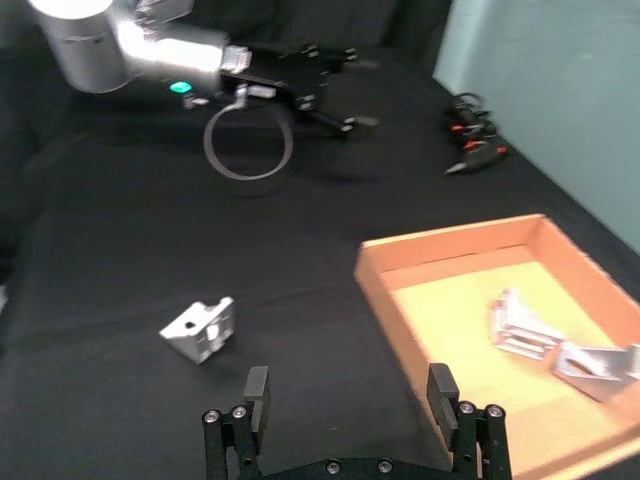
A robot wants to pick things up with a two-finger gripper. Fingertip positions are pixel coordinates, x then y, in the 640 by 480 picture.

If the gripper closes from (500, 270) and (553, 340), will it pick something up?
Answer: No

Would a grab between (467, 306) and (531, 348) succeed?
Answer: No

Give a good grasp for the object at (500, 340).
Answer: [[479, 303], [547, 371]]

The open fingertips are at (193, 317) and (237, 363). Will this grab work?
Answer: Yes

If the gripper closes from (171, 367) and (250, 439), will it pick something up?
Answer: No

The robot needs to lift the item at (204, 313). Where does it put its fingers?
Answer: [[155, 372], [243, 299]]

